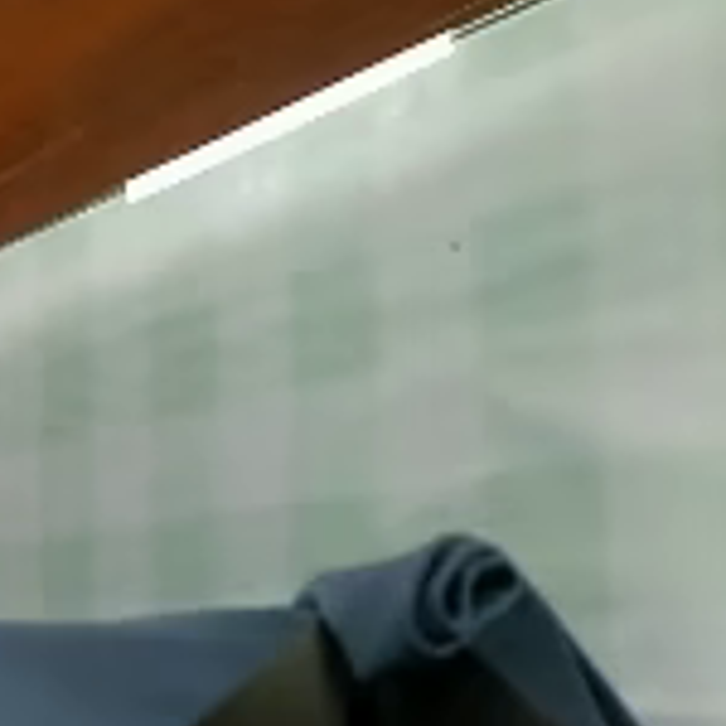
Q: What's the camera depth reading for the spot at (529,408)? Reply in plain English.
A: The depth is 12.5 inches.
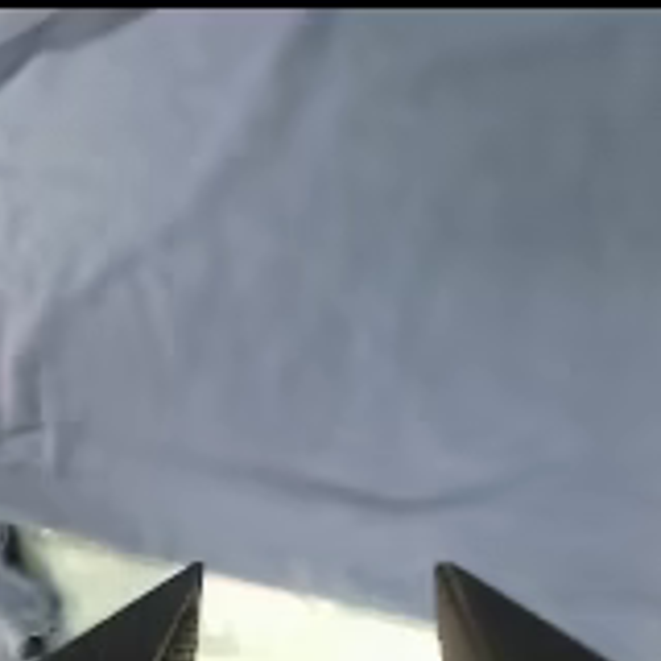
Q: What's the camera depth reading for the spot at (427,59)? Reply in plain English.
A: The depth is 9.8 inches.
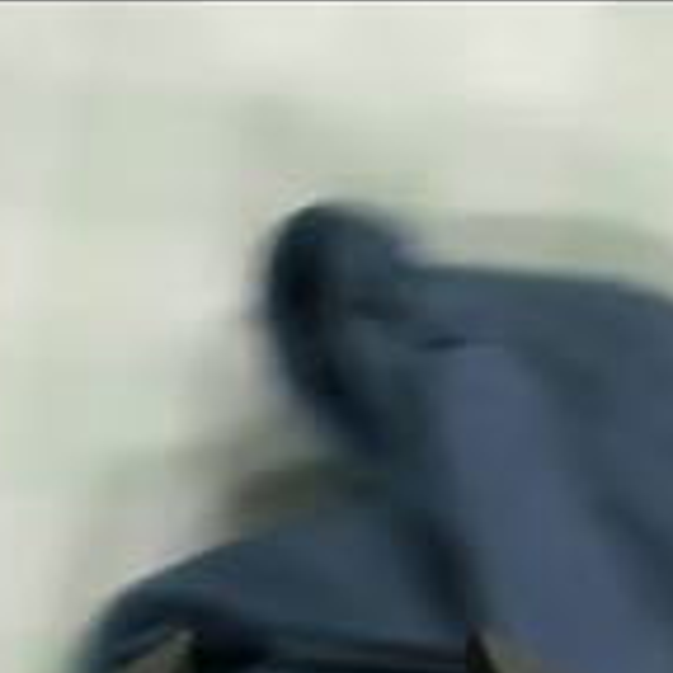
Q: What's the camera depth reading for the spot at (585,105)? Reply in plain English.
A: The depth is 14.3 inches.
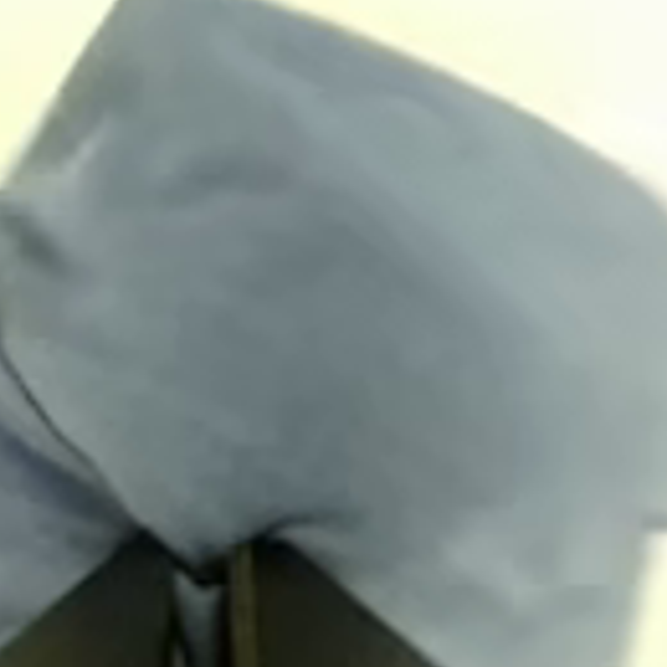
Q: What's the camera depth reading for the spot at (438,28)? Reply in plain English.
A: The depth is 12.5 inches.
